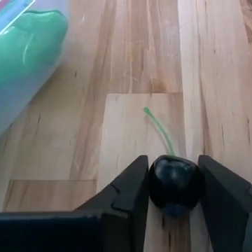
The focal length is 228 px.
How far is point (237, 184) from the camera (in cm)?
7.5
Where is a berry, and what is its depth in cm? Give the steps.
Position in the image: (175, 183)
Edges: (176, 157), (176, 217)
Span in pixels = 217 - 157 = 60 px
Actual span ~ 2.5 cm
Distance = focal length * actual span / span in pixels = 228 * 2.5 / 60 = 9.5 cm
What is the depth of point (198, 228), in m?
0.100
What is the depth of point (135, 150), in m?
0.116
